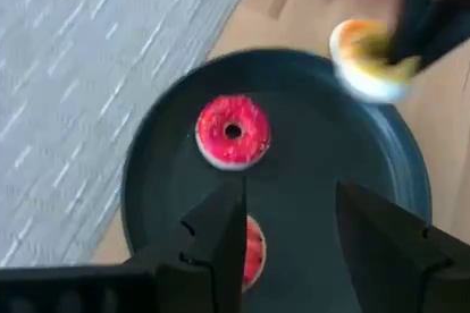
1. Cropping slivers off the image's lower edge, which object is lost sooner, the red donut @ (233, 125) or the paler small donut @ (256, 252)?
the paler small donut
2. Counting pixel rows from the top of the image, which of the paler small donut @ (256, 252) or the red donut @ (233, 125) has the higher row index?
the paler small donut
